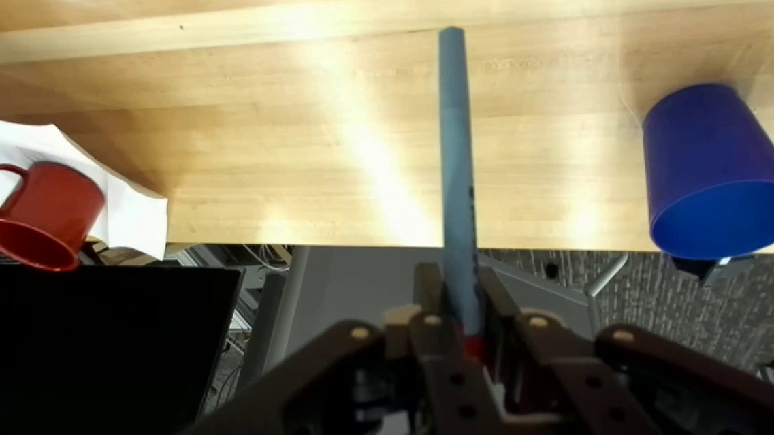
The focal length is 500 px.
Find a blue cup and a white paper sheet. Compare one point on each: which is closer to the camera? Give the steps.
Blue cup: at (707, 150), depth ≈ 29.8 cm
White paper sheet: at (137, 218), depth ≈ 55.9 cm
Compare the depths: 29.8 < 55.9
Closer to the camera: blue cup
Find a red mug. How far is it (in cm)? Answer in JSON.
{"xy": [60, 205], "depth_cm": 49.0}
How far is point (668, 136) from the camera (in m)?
0.326
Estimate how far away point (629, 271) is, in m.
1.710
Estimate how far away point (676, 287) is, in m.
1.747
